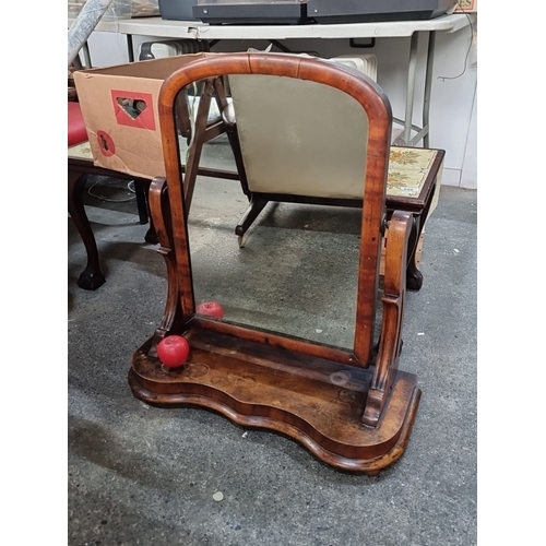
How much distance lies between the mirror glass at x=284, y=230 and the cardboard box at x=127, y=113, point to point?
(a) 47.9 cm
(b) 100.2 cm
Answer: a
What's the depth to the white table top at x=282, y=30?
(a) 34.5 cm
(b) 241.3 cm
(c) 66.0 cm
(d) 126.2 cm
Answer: b
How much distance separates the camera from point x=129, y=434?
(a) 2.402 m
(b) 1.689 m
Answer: b
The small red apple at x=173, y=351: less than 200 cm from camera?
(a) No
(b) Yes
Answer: b
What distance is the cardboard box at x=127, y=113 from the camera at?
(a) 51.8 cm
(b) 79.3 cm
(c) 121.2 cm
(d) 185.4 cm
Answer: d
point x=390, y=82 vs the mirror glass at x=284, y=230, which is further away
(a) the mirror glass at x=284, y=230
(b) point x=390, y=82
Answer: b
